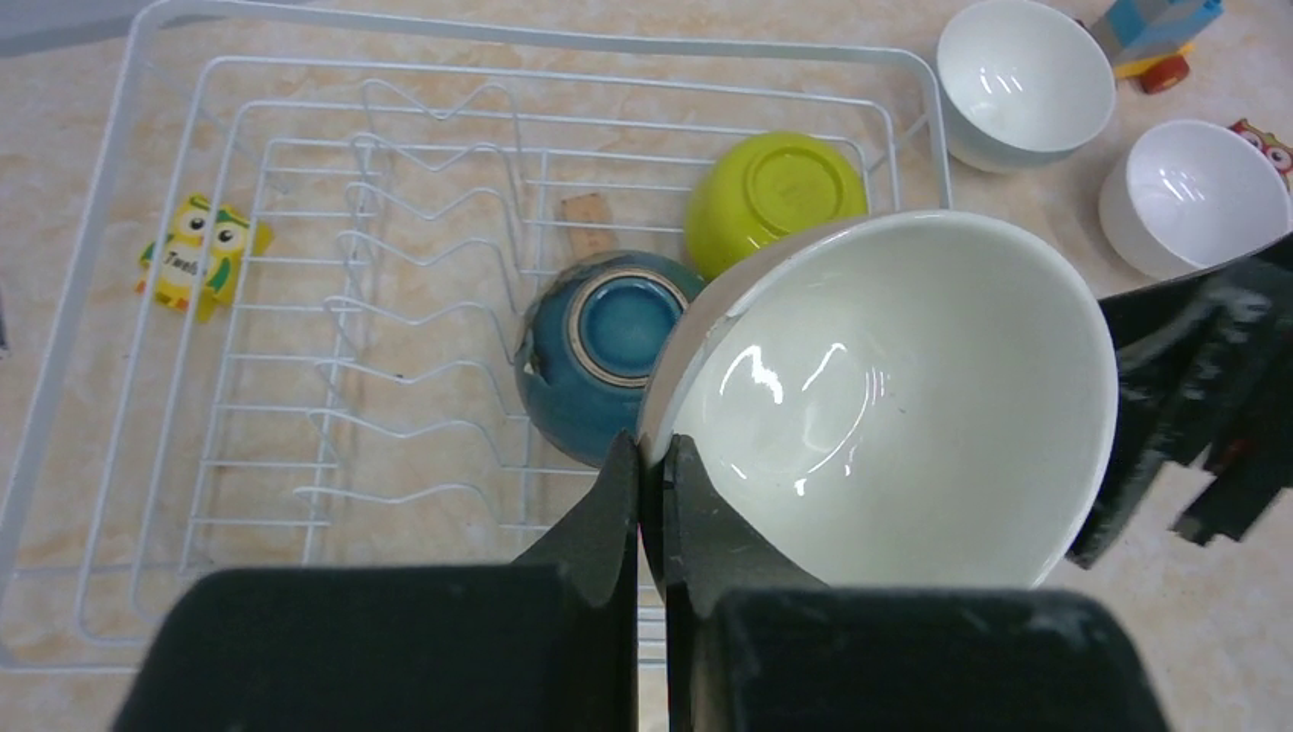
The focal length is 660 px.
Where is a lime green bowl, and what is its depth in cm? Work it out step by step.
Pixel: (775, 189)
Edge pixels: (684, 228), (845, 158)
Apparent size = √((845 − 684)² + (228 − 158)²) = 176 px
True size ≈ 10.1 cm
Distance from the camera = focal length × true size / apparent size = 660 × 10.1 / 176 = 37.9 cm
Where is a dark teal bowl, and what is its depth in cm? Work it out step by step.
Pixel: (595, 359)
Edge pixels: (546, 439), (639, 250)
Apparent size = √((639 − 546)² + (439 − 250)²) = 211 px
True size ≈ 10.7 cm
Distance from the camera = focal length × true size / apparent size = 660 × 10.7 / 211 = 33.5 cm
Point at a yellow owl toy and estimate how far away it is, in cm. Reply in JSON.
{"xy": [191, 249], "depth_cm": 38.6}
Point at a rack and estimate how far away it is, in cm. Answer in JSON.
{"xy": [505, 31], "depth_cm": 46.4}
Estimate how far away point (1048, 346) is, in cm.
15.6
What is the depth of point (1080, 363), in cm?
15.3
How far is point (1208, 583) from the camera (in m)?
0.403
